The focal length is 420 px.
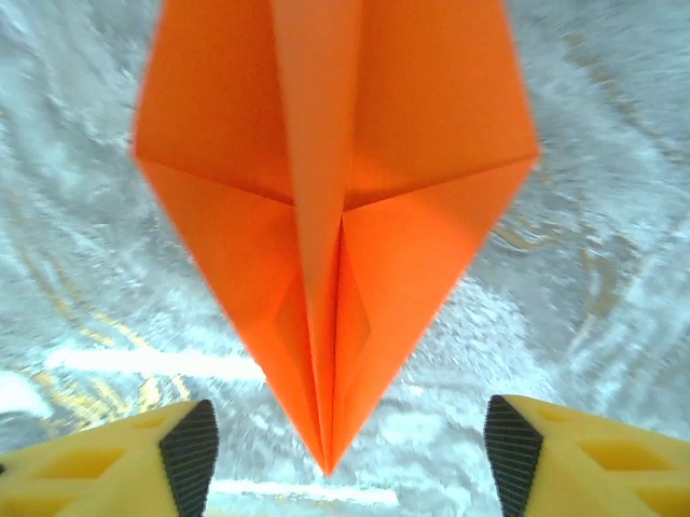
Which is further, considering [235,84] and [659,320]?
[659,320]

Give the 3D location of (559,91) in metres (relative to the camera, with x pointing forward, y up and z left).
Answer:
(0.121, 0.049, -0.062)

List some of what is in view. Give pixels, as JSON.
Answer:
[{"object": "orange paper plane", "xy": [335, 215]}]

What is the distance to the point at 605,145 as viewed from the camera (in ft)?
0.423

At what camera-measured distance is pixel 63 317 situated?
12.4 centimetres

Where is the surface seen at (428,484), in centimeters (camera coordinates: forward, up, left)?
(16.8, -9.0, -3.3)

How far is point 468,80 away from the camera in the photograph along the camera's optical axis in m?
0.099

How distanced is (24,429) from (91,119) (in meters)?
0.103

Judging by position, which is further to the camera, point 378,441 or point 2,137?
point 378,441

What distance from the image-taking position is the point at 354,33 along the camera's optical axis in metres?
0.095

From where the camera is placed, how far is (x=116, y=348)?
5.12 inches

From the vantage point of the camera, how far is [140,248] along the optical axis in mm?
121

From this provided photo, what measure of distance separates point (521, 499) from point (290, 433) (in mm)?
89

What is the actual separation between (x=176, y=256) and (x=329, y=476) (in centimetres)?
10.1

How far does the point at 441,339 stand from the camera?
0.476ft

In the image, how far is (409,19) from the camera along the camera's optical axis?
0.097 m

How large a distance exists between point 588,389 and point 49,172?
0.195 meters

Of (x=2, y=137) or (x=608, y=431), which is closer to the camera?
(x=608, y=431)
